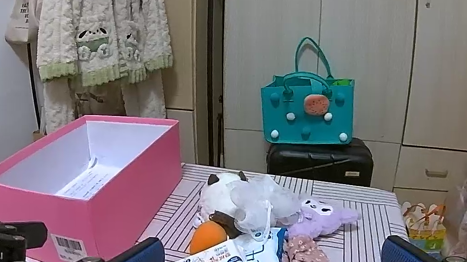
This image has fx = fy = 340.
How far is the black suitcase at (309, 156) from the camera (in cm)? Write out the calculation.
True size ≈ 34.4 cm
Edge pixels: (266, 152), (373, 164)
Apparent size = √((373 − 266)² + (164 − 152)²) = 108 px
Distance from the camera = focal length × true size ÷ apparent size = 340 × 34.4 ÷ 108 = 108.3 cm
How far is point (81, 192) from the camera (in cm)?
50.3
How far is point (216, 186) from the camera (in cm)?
43.3
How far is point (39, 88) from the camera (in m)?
1.309
